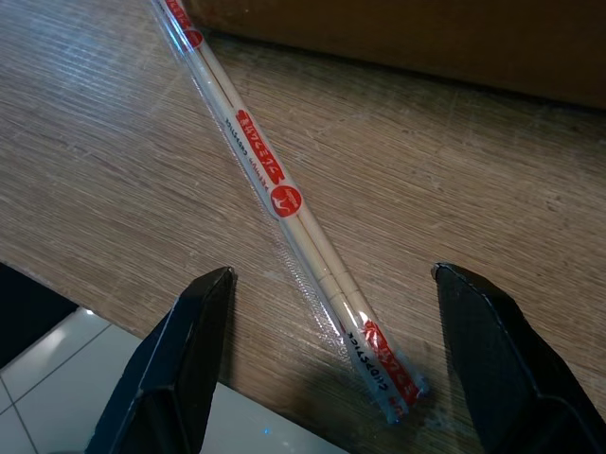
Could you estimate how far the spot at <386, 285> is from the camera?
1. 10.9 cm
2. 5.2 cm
1.

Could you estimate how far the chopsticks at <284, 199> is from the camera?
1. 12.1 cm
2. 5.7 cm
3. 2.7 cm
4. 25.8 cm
1.

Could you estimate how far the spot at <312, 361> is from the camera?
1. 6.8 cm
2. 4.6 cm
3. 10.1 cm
3.

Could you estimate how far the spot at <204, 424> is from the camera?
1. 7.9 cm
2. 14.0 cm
1.

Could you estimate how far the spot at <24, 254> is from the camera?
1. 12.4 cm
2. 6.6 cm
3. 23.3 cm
1.

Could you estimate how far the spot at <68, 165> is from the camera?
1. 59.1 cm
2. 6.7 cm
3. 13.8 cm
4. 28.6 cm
3.

